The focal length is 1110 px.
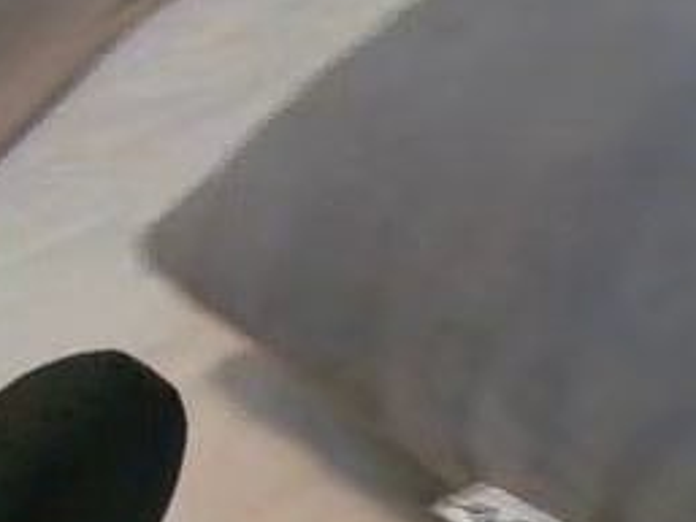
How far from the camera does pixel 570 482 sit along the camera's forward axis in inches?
8.63

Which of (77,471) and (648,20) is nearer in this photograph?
(77,471)

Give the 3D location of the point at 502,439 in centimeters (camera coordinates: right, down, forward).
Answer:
(3.3, 3.8, 23.2)

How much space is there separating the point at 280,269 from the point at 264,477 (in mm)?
101

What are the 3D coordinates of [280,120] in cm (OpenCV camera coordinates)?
(-1.9, -4.0, 32.6)

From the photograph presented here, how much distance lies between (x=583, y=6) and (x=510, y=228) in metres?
0.064

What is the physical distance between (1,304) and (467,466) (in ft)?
1.134

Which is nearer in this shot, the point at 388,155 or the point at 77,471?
the point at 77,471

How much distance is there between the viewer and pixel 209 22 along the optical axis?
0.740 meters

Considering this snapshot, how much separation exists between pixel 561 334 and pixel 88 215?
0.398m

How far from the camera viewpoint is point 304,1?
724 millimetres

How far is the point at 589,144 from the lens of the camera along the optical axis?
23.7 centimetres

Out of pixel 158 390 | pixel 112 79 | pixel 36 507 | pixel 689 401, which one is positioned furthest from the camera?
pixel 112 79

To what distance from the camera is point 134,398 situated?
0.096 metres

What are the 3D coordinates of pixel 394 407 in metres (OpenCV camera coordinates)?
(0.011, 0.035, 0.263)

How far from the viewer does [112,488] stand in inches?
3.41

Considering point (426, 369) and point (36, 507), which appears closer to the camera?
point (36, 507)

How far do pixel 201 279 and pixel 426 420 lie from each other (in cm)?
10.6

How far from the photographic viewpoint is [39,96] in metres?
0.716

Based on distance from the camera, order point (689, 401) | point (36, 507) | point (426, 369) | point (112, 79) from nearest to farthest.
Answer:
point (36, 507) < point (689, 401) < point (426, 369) < point (112, 79)

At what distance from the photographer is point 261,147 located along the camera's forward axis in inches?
12.76

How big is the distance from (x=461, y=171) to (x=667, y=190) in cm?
5.0

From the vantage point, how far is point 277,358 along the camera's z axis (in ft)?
1.017
